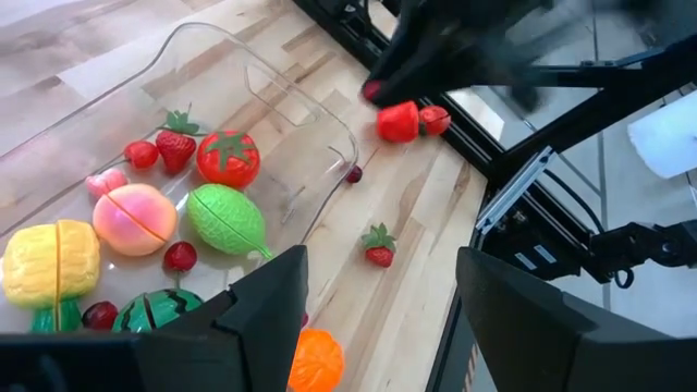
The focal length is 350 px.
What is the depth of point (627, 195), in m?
3.28
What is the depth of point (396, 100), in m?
0.29
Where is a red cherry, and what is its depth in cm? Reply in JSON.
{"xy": [180, 255], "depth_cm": 27.0}
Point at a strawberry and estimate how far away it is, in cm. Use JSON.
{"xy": [378, 243], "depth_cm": 37.1}
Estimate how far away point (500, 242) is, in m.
0.64
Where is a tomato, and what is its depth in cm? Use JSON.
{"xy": [229, 158], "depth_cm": 29.8}
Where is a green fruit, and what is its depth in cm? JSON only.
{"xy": [225, 217], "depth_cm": 27.9}
